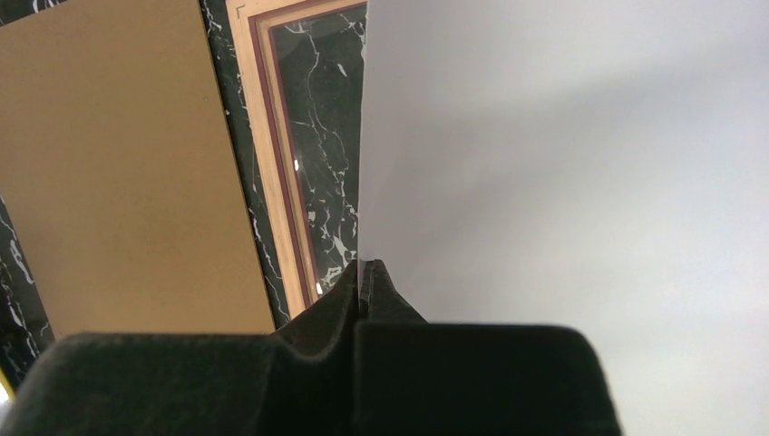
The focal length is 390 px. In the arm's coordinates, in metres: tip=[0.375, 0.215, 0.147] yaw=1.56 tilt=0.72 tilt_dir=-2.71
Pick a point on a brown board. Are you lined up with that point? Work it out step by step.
Brown board: pixel (121, 191)
Spot straight below the gripper: (434, 209)
Error right in the picture ≈ -0.290 m
Error up in the picture ≈ -0.001 m
Picture right, in the arm's axes = (cos(yaw), sin(yaw)) = (cos(1.56), sin(1.56)) = (0.011, 1.000)
Picture up, in the arm's axes = (-sin(yaw), cos(yaw)) = (-1.000, 0.011)
Move = error right · picture right + error up · picture up = -0.290 · (0.011, 1.000) + (-0.001) · (-1.000, 0.011) = (-0.002, -0.290) m
Goal = tip + move = (0.375, 0.215) + (-0.002, -0.290) = (0.373, -0.075) m
Distance to move = √((-0.002)² + (-0.290)²) = 0.290 m
Lined up (within 0.02 m)? 0.290 ≥ 0.02, so no
